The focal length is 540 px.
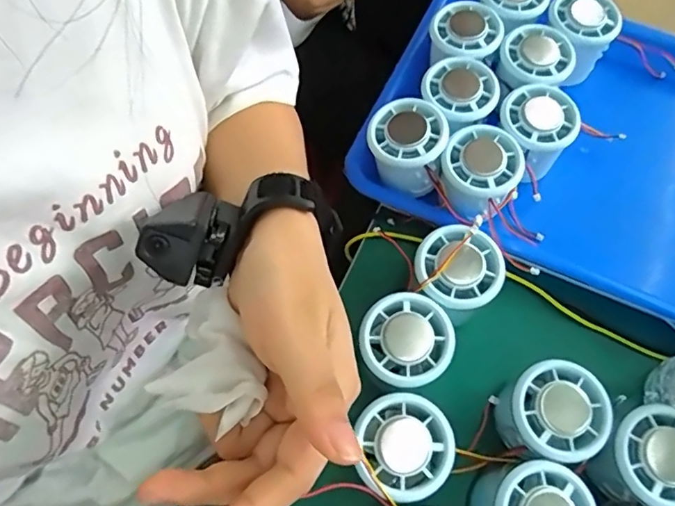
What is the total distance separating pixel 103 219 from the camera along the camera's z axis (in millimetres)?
275

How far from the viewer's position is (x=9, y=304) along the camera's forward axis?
0.251 m

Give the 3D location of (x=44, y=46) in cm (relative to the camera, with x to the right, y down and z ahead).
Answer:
(-11.9, -8.4, 22.8)

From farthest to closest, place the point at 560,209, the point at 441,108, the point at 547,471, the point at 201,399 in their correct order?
1. the point at 560,209
2. the point at 441,108
3. the point at 547,471
4. the point at 201,399

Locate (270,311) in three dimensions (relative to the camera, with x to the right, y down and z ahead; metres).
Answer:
(-0.027, 0.023, 0.220)

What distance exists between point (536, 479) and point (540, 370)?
0.061 m

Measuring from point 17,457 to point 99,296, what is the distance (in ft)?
0.293

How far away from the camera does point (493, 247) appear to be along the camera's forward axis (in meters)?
0.348

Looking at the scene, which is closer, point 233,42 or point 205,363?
point 205,363

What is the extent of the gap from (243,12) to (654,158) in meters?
0.448

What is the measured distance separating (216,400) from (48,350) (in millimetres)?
105

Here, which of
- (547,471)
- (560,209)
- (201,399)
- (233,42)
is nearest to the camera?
(201,399)

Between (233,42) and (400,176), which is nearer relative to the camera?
(233,42)

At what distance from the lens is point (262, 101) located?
0.380 metres

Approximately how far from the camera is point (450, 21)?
423 mm

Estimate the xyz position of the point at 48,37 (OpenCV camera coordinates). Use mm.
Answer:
(-118, -89, 229)

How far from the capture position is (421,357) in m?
0.324

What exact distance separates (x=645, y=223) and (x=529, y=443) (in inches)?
15.02

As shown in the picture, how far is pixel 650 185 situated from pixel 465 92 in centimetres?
29.4

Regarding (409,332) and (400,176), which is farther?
(400,176)

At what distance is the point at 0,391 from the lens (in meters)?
0.258

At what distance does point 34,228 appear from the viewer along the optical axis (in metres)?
0.250

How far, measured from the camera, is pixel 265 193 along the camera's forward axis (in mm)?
273
